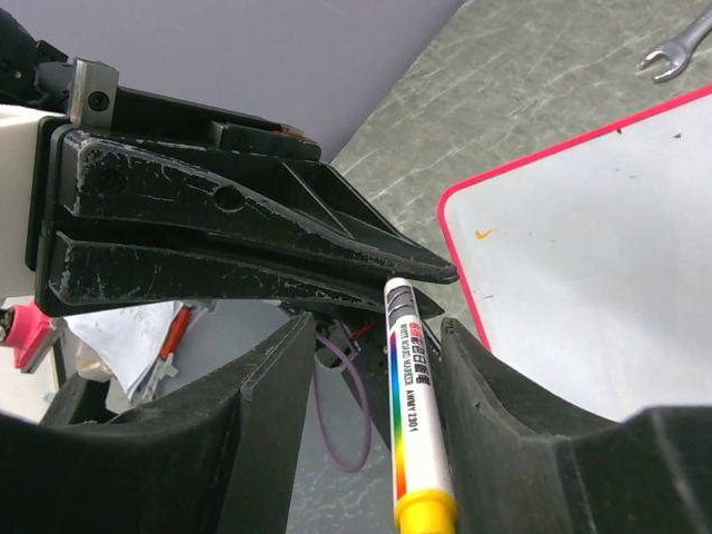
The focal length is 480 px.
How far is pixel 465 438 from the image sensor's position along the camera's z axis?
0.082 metres

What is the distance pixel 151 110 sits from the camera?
0.565 ft

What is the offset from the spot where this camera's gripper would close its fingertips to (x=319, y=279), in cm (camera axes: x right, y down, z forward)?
(-1.8, -1.4, 1.8)

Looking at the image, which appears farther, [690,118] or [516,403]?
[690,118]

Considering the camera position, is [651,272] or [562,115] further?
[562,115]

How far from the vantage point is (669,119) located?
0.309m

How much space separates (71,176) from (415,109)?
62.8cm

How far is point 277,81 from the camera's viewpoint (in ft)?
2.333

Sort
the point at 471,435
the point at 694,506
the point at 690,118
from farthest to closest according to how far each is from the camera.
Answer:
the point at 690,118 > the point at 471,435 > the point at 694,506

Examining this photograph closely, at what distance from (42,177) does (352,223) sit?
0.334 feet

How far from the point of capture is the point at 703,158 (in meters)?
0.304

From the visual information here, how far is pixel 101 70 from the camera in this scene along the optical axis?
0.147 m

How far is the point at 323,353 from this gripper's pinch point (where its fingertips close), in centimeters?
53.4

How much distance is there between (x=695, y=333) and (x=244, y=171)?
0.336 m

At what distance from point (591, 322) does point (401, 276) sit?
0.881ft

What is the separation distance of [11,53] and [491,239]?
323 millimetres

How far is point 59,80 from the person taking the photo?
0.672 ft

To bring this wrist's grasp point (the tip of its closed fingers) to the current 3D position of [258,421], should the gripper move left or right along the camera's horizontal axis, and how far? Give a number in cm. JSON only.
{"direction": "left", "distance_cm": 2.2}

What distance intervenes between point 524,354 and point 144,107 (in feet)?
1.133

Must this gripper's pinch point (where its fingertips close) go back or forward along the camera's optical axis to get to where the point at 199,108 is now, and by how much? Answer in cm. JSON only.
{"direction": "forward", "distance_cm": 3.3}

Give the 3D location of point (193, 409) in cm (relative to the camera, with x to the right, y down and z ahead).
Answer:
(-2.5, 2.2, 7.7)

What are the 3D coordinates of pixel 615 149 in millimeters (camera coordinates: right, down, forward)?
(187, -84, 331)

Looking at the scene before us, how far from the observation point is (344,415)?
62.1 cm

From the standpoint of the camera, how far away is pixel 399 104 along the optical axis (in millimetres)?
732

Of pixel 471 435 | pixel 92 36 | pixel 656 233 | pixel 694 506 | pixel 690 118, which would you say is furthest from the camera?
pixel 92 36

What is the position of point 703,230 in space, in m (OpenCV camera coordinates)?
(0.241, -0.025, 0.314)

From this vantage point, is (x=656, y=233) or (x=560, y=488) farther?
(x=656, y=233)
